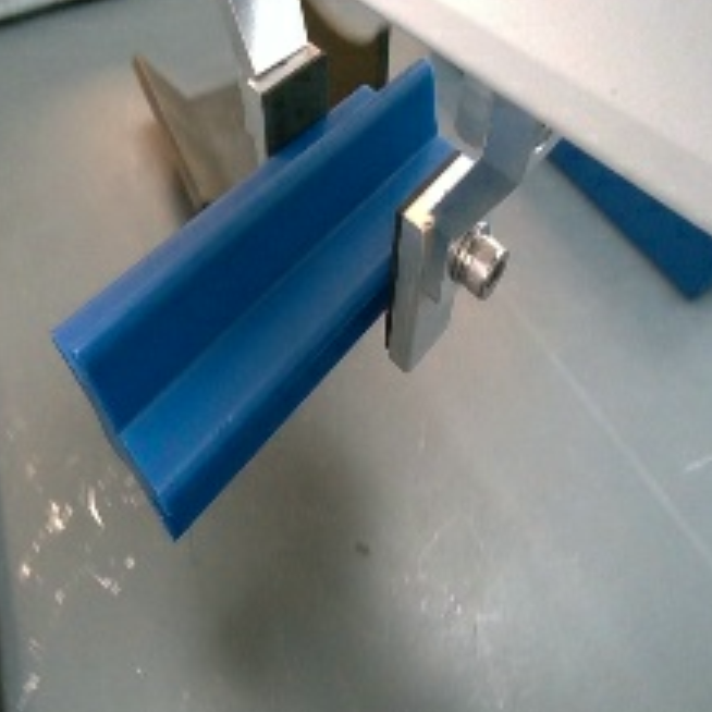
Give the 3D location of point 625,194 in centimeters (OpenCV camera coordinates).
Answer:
(14.6, -6.6, 28.5)

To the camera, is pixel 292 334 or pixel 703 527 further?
pixel 703 527

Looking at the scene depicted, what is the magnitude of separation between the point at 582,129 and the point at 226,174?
261 millimetres

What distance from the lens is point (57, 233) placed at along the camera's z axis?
0.913 ft

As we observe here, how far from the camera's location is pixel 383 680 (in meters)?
0.18

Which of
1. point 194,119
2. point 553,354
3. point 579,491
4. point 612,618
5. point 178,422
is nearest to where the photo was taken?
point 178,422

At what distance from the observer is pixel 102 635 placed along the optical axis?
17.8 centimetres

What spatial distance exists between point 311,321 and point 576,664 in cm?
14.0

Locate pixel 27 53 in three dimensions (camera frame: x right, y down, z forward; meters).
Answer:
(-0.247, -0.171, 0.369)

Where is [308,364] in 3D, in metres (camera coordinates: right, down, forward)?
(-0.011, 0.001, 0.115)

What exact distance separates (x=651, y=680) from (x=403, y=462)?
0.343 feet

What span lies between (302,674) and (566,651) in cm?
9.5

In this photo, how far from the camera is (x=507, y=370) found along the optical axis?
0.24 m

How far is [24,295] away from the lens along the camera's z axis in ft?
0.84

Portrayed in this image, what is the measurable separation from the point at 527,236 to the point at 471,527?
0.14 metres

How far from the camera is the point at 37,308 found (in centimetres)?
25.1

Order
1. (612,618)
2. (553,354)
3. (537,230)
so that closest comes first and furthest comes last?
(612,618), (553,354), (537,230)

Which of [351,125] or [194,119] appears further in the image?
[194,119]

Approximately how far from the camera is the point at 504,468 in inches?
8.61

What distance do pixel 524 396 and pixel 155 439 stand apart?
180 mm

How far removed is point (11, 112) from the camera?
13.11 inches

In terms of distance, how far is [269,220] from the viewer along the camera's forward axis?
0.391 ft

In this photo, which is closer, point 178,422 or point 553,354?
point 178,422
